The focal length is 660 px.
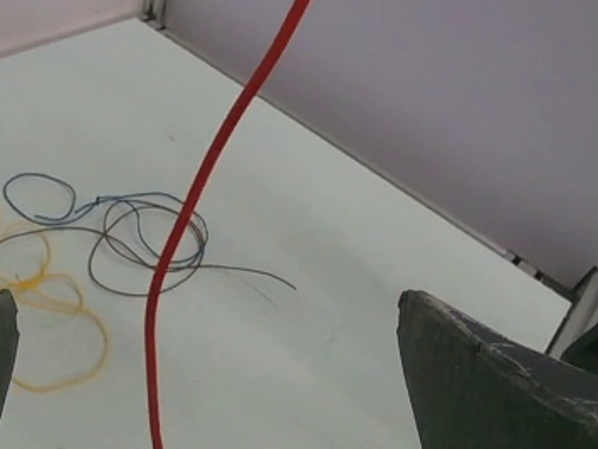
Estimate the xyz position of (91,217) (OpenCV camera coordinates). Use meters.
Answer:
(-0.209, -0.007, 0.641)

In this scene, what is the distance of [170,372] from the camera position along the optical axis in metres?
0.542

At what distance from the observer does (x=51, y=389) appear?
1.620ft

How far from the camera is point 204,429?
1.689 ft

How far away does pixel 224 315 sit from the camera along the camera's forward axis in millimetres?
605

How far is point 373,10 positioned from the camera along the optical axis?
84.8cm

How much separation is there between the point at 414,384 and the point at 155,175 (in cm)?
60.9

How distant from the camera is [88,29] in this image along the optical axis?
3.005 ft

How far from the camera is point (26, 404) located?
0.477 meters

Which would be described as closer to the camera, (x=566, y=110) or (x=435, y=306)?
(x=435, y=306)

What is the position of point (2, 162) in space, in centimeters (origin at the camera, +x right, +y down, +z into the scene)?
(-31.2, -6.6, 65.7)

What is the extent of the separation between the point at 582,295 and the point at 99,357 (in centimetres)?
55.8

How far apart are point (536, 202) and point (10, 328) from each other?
0.791 m

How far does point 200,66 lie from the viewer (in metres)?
0.919

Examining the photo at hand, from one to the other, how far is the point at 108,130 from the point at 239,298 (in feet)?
0.900

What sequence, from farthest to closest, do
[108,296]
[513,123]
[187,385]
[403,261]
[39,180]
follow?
1. [513,123]
2. [403,261]
3. [39,180]
4. [108,296]
5. [187,385]

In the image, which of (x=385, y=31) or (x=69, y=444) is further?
(x=385, y=31)

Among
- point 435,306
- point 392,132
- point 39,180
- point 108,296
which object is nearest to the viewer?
point 435,306

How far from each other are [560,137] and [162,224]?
0.469 m

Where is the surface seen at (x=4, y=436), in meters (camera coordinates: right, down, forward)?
(-0.216, 0.156, 0.455)

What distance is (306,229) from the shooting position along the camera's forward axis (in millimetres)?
732

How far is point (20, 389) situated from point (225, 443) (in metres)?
0.166

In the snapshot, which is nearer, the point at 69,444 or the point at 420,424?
the point at 420,424
